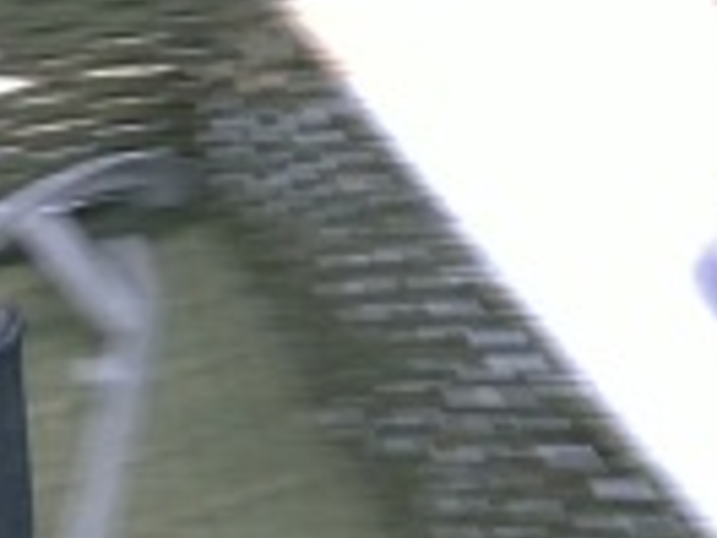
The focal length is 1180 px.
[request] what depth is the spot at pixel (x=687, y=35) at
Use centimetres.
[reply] 59.5 cm.
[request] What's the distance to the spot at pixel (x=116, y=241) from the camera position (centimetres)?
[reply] 42.1 cm.
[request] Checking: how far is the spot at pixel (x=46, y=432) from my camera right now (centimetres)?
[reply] 36.2 cm.
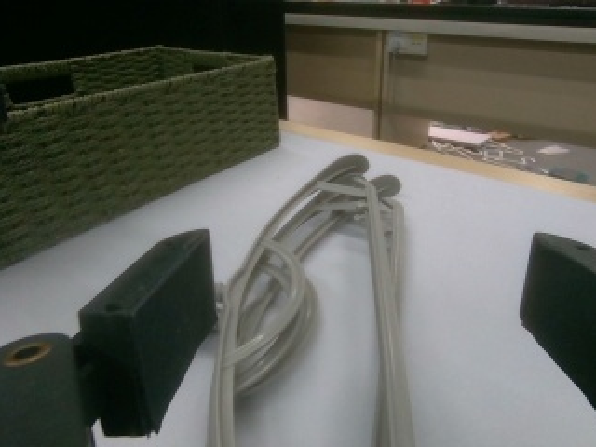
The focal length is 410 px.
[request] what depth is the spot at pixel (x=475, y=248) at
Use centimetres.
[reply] 34.7 cm.
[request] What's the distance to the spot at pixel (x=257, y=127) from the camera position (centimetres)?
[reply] 54.5 cm.
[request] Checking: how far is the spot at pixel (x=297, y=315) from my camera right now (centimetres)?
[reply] 27.3 cm.
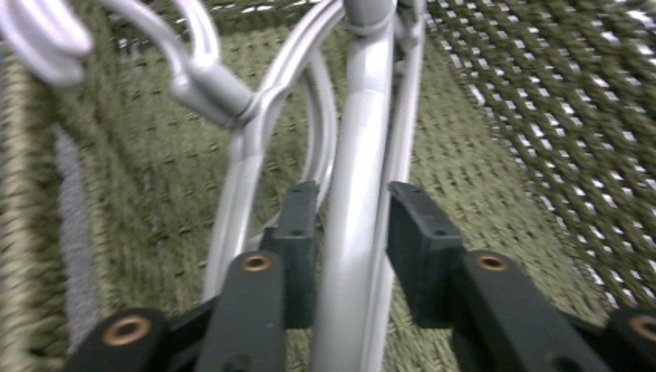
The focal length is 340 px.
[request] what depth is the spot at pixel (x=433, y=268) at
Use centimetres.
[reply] 7.5 cm.
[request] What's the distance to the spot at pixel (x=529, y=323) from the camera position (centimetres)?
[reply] 5.4 cm.
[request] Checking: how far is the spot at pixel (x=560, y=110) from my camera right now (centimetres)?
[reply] 20.7 cm.
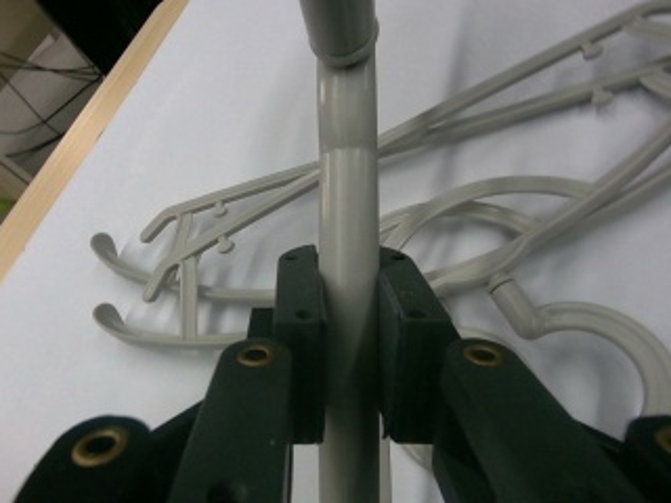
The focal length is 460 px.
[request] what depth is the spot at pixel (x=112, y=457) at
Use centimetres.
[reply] 5.3 cm.
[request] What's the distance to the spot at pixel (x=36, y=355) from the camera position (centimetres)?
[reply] 29.9 cm.
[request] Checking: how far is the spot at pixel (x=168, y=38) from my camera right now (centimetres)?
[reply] 47.7 cm.
